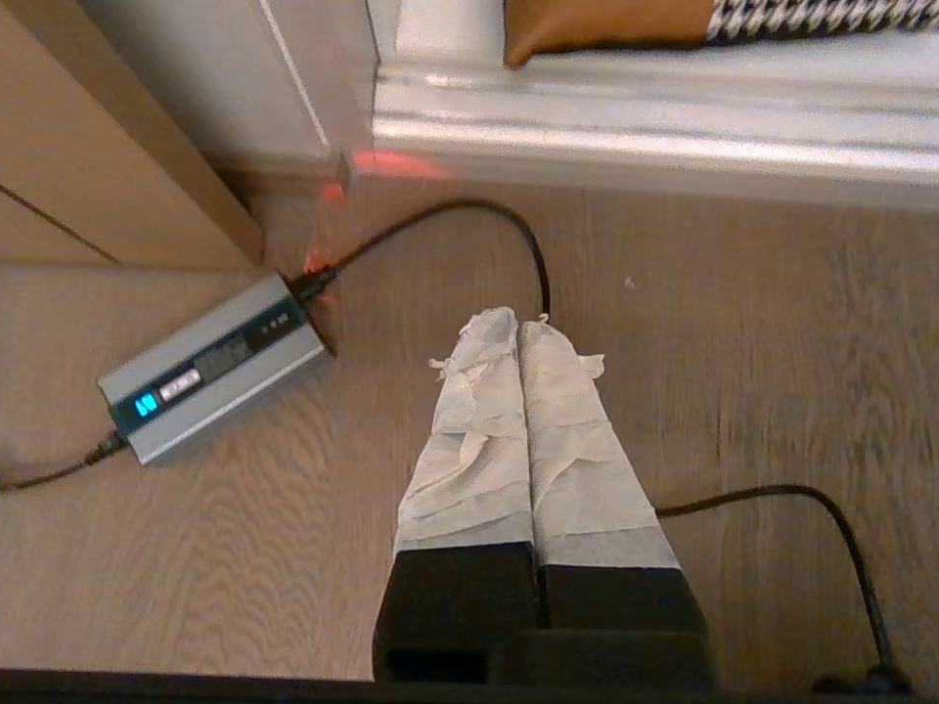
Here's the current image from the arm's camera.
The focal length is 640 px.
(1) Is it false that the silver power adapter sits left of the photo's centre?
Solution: No.
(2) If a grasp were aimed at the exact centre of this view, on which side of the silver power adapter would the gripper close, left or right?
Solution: Right.
